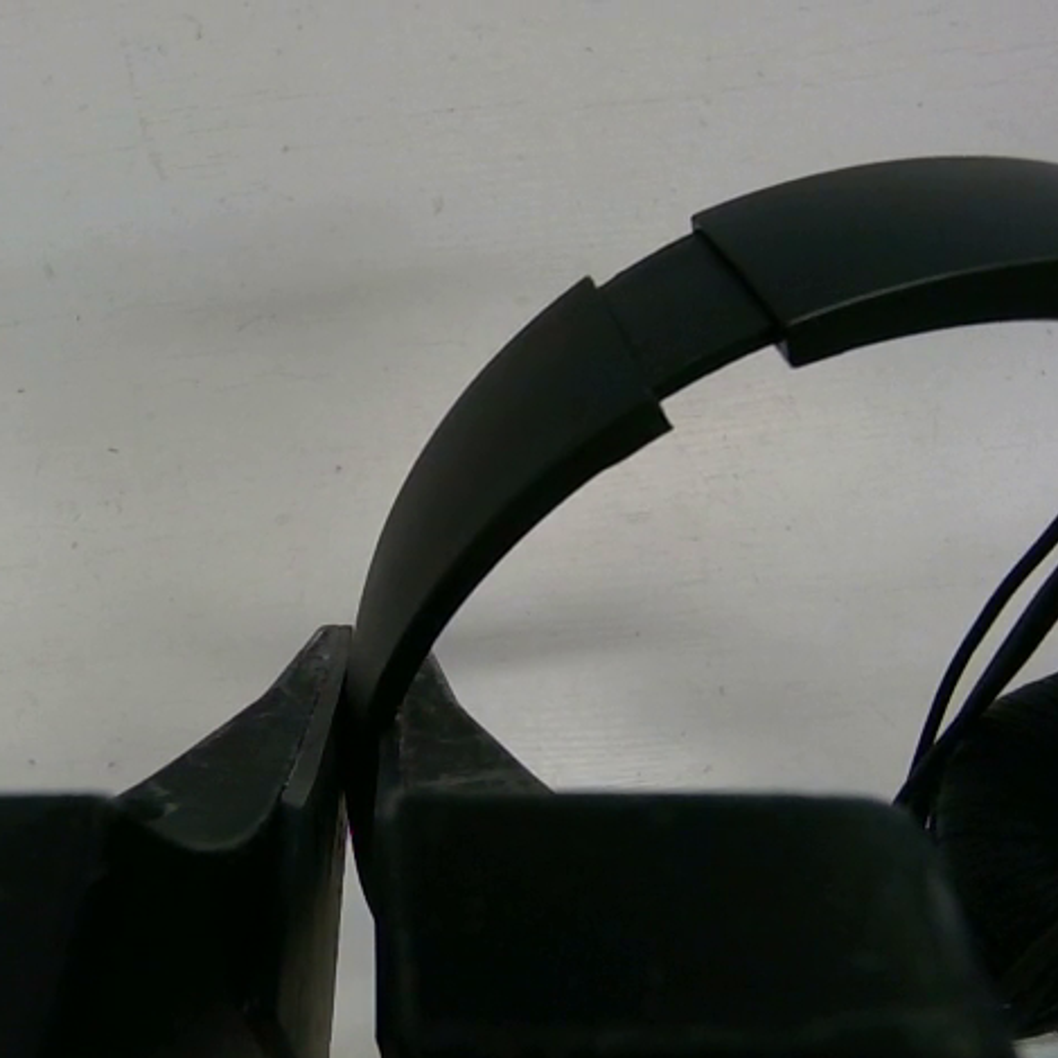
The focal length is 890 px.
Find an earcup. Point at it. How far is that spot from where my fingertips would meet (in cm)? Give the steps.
Where the fingertips would meet: at (373, 650), depth ≈ 14.9 cm
Earcup: at (1041, 790), depth ≈ 15.7 cm
Forward = object depth - fingertip depth = 15.7 - 14.9 = 0.8 cm
Right of the fingertips ≈ 12.0 cm
Down from the fingertips ≈ 2.6 cm
Distance = √(forward² + right² + down²) = √(0.8² + 12.0² + 2.6²) = 12.3 cm
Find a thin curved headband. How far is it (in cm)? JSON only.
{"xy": [824, 265], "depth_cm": 8.2}
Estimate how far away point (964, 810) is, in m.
0.165
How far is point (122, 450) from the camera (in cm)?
37.2
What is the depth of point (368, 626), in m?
0.108
